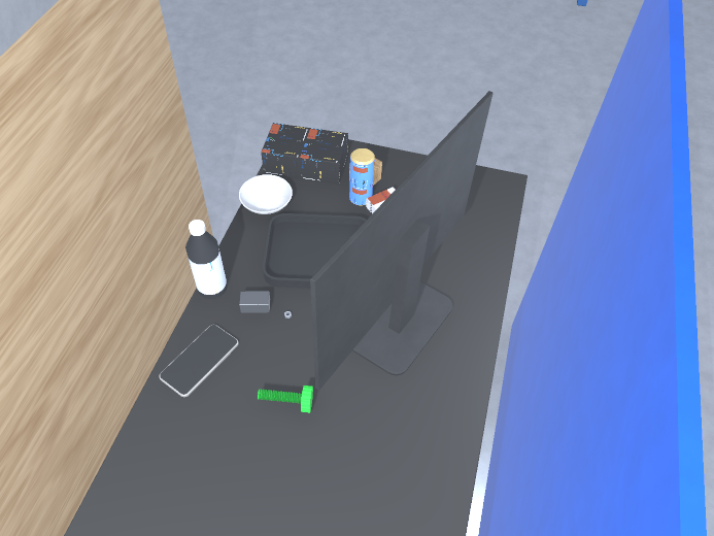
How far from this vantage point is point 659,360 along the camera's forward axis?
0.66 m

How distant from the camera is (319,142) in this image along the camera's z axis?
152.0 cm

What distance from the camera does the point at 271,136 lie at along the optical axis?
1530 millimetres

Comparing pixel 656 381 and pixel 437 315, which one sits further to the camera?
pixel 437 315

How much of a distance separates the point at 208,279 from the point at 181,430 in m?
0.30

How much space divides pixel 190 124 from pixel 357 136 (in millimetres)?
691

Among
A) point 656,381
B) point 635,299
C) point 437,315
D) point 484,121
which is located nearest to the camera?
point 656,381

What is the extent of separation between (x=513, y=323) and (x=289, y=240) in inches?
36.16

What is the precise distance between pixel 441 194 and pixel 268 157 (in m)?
0.52

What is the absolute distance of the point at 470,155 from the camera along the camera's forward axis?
118.0 centimetres

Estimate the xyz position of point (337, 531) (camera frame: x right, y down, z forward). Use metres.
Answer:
(-0.032, 0.432, 1.039)

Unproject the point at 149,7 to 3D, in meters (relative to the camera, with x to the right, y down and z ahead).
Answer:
(-0.471, -0.591, 1.454)

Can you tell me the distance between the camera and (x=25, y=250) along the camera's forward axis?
3.976 feet

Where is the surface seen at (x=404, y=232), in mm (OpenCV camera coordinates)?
(79, -59, 1072)

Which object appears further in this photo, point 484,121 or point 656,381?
point 484,121

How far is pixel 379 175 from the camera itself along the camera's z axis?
60.48 inches

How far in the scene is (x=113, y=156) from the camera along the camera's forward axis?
4.730 feet

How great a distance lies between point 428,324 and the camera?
128.4 cm

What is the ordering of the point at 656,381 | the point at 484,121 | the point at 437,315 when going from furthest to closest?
the point at 437,315 → the point at 484,121 → the point at 656,381

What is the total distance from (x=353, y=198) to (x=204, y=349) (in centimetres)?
49.6

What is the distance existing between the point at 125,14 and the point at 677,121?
3.633 ft

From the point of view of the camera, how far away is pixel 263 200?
4.891 feet
